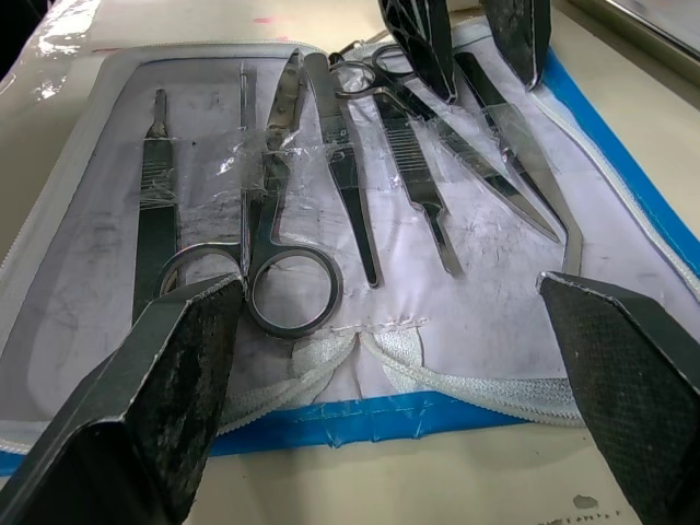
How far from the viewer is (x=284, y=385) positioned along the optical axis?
0.091m

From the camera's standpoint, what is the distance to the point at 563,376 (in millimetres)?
92

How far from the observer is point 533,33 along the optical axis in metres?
0.149

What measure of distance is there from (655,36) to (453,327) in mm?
163

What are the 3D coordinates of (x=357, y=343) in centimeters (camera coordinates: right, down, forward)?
(0.2, 1.8, 9.5)

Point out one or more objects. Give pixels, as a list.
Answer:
- instruments (362, 187)

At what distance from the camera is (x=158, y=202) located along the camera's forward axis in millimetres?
120

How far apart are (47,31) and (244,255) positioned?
20.7cm

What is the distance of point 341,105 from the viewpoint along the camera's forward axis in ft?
0.482

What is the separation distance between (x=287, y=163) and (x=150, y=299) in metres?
0.056

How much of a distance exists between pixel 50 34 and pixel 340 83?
0.563 ft

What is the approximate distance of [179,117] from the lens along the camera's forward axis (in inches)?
5.83

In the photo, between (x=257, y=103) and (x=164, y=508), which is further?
(x=257, y=103)

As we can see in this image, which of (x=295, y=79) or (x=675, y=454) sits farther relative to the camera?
(x=295, y=79)

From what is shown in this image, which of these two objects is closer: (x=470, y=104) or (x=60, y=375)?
(x=60, y=375)

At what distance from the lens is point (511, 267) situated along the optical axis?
110mm

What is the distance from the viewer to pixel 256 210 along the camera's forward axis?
4.71 inches

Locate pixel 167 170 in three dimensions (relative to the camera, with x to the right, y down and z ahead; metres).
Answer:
(-0.054, -0.027, 0.128)
